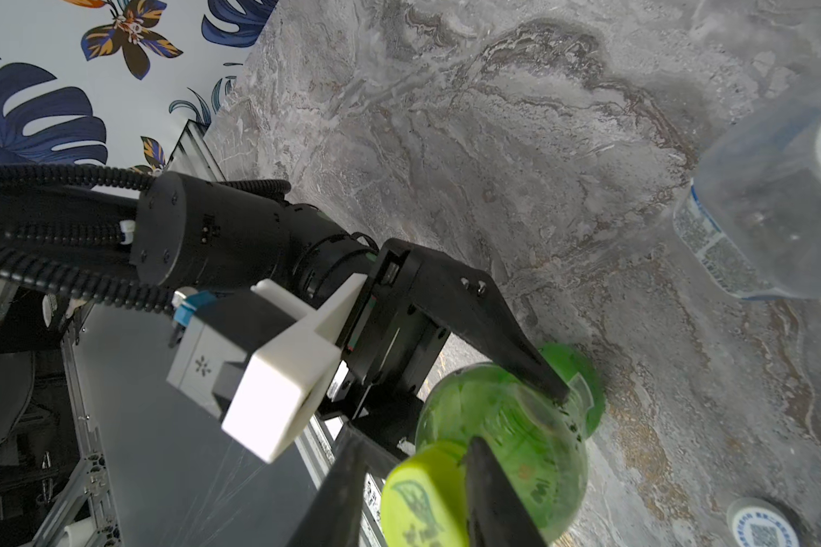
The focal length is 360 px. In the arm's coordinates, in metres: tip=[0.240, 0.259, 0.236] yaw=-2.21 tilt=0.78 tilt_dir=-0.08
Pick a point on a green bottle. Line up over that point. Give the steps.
Green bottle: at (481, 402)
Where the gripper would land: (436, 447)
Gap right in the image ≈ 0.001 m
Gap up in the image ≈ 0.006 m
Image right, in the arm's axes = (cos(yaw), sin(yaw)) = (cos(-2.21), sin(-2.21)) = (-0.597, -0.803)
Image up, in the arm's axes = (-sin(yaw), cos(yaw)) = (0.803, -0.597)
Move = gap right · image right + gap up · image up = 0.001 · (-0.597, -0.803) + 0.006 · (0.803, -0.597) = (0.004, -0.004) m
New position = tip + move = (0.240, 0.259) + (0.004, -0.004) = (0.244, 0.255) m
Length of the move = √(0.004² + (-0.004)²) = 0.006 m
Lined up already (within 0.02 m)? 0.006 < 0.02, so yes
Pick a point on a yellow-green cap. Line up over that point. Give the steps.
Yellow-green cap: at (423, 512)
Where the gripper would land: (436, 447)
Gap right in the image ≈ -0.001 m
Gap up in the image ≈ -0.015 m
Image right, in the arm's axes = (cos(yaw), sin(yaw)) = (cos(-2.21), sin(-2.21)) = (-0.597, -0.803)
Image up, in the arm's axes = (-sin(yaw), cos(yaw)) = (0.803, -0.597)
Move = gap right · image right + gap up · image up = -0.001 · (-0.597, -0.803) + (-0.015) · (0.803, -0.597) = (-0.011, 0.010) m
New position = tip + move = (0.240, 0.259) + (-0.011, 0.010) = (0.229, 0.269) m
Length of the move = √((-0.011)² + 0.010²) = 0.015 m
Lined up already (within 0.02 m)? 0.015 < 0.02, so yes
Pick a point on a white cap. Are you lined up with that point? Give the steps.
White cap: at (764, 532)
Where the gripper would land: (436, 447)
Gap right in the image ≈ 0.119 m
Gap up in the image ≈ -0.078 m
Image right, in the arm's axes = (cos(yaw), sin(yaw)) = (cos(-2.21), sin(-2.21)) = (-0.597, -0.803)
Image up, in the arm's axes = (-sin(yaw), cos(yaw)) = (0.803, -0.597)
Move = gap right · image right + gap up · image up = 0.119 · (-0.597, -0.803) + (-0.078) · (0.803, -0.597) = (-0.134, -0.049) m
New position = tip + move = (0.240, 0.259) + (-0.134, -0.049) = (0.106, 0.210) m
Length of the move = √((-0.134)² + (-0.049)²) = 0.143 m
Lined up (within 0.02 m)? 0.143 ≥ 0.02, so no
